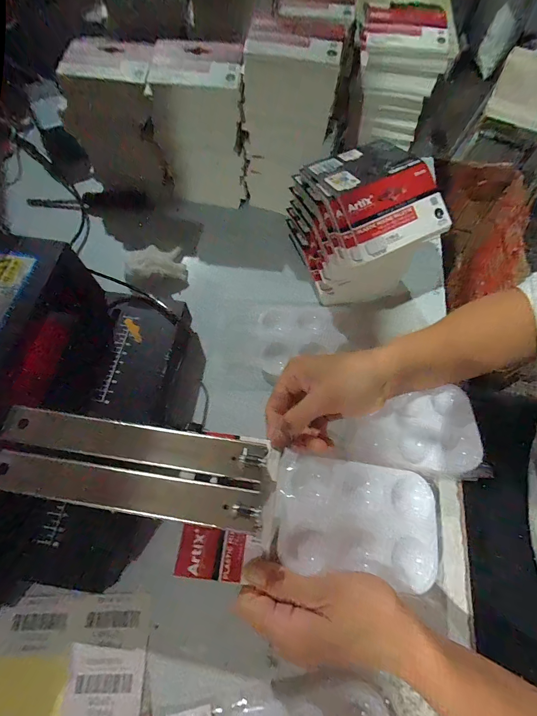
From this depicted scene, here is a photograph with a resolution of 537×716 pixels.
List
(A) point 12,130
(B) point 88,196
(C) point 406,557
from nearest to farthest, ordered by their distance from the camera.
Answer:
1. (C) point 406,557
2. (B) point 88,196
3. (A) point 12,130

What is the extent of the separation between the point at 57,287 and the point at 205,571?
0.872 ft

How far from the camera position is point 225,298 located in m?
0.392

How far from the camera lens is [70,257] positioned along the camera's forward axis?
11.86 inches

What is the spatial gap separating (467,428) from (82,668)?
1.266 ft

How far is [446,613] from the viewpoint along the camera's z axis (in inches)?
10.70

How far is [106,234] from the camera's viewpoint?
1.417 ft

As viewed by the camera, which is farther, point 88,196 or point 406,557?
point 88,196

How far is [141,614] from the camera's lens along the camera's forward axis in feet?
0.880

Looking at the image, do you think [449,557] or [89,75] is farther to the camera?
[89,75]

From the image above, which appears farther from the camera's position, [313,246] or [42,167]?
[42,167]

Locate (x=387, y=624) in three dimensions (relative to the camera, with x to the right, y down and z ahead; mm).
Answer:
(72, 161, 192)

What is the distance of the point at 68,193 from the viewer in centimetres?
45.7

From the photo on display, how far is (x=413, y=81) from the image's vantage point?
41.7 cm

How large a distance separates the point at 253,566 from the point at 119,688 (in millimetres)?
154

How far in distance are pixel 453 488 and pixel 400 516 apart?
4.08 inches

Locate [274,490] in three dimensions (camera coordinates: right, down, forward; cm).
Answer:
(0.5, 10.2, 24.5)

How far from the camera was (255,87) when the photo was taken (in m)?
0.350

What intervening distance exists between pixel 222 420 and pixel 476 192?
0.744m

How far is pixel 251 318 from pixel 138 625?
306mm

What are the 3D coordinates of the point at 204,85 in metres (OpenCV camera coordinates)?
(-0.070, -0.294, 0.343)

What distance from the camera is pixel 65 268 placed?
0.295m

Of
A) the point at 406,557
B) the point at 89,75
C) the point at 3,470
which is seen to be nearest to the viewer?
the point at 3,470
